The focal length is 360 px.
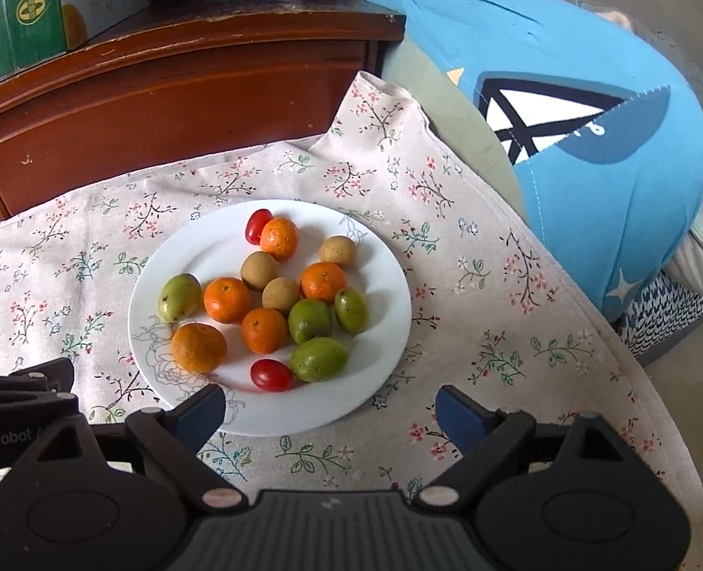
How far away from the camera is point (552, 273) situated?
0.671 feet

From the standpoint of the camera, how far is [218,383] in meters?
0.218

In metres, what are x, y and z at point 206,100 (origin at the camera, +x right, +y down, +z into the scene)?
(-0.141, -0.186, 0.313)

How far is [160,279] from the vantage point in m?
0.259

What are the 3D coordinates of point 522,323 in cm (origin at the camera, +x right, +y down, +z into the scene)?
(11.6, 2.5, 23.0)

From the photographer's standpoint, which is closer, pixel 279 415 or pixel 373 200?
pixel 279 415

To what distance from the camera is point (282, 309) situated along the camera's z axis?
0.244 meters

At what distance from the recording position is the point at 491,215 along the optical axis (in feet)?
0.801

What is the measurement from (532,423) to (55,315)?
0.330 meters

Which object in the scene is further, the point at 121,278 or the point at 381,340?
the point at 121,278

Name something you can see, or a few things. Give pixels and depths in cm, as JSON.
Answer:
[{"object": "dark wooden cabinet", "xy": [161, 83], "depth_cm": 27.8}, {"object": "white plate", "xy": [385, 277], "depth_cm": 28.2}, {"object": "blue cushion", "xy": [583, 133], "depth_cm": 16.1}, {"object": "floral cloth", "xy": [483, 277], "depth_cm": 26.8}]

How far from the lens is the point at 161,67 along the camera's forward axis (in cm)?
26.4

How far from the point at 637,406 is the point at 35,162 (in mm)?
563

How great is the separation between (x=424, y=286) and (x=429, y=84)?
0.590ft

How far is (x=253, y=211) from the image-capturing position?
315 mm

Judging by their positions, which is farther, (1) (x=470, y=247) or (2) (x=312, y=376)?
(1) (x=470, y=247)

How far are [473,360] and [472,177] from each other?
5.18 inches

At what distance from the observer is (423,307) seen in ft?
0.938
